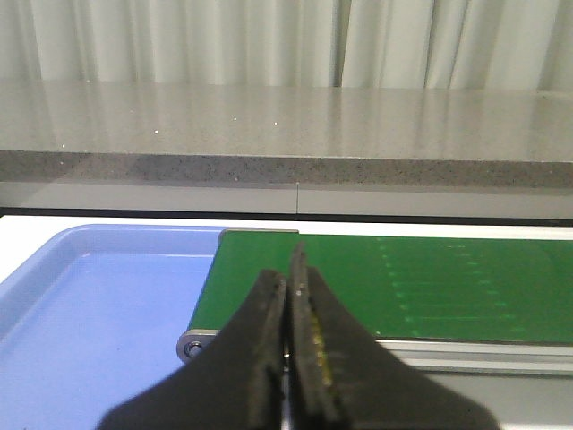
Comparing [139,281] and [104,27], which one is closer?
[139,281]

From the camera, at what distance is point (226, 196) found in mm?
605

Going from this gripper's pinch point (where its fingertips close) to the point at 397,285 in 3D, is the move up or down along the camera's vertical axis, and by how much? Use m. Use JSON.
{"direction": "down", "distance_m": 0.039}

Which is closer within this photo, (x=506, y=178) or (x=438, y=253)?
(x=438, y=253)

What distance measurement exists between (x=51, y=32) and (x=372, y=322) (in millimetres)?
1028

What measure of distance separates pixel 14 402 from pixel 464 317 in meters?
0.332

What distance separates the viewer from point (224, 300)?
1.099 ft

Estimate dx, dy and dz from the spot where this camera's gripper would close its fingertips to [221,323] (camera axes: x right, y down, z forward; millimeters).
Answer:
(-46, 56, 194)

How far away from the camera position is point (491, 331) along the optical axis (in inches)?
12.24

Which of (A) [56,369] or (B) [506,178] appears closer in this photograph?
(A) [56,369]

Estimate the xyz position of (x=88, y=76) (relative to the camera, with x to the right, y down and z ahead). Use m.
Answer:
(-0.476, -0.288, 1.065)

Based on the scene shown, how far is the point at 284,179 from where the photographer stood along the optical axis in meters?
0.594

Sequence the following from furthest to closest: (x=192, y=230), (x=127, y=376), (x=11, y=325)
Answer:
(x=192, y=230) > (x=11, y=325) > (x=127, y=376)

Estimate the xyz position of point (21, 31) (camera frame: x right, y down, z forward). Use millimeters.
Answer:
(-602, -375, 1012)

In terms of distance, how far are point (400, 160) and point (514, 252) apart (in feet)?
0.674

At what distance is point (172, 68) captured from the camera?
1053 millimetres

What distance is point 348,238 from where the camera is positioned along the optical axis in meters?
0.429

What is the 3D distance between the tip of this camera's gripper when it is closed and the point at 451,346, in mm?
226

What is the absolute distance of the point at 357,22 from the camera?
989mm

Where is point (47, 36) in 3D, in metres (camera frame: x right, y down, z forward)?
(-0.545, -0.366, 1.016)

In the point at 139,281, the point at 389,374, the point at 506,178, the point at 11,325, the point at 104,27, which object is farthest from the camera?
the point at 104,27

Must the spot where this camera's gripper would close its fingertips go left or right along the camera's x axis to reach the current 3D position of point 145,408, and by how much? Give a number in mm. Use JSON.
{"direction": "left", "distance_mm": 17}

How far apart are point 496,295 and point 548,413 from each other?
0.093 m

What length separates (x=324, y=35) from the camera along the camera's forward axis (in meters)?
1.005

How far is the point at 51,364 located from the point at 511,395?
0.363m

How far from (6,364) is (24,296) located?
0.252ft

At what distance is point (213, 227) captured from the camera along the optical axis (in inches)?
20.30
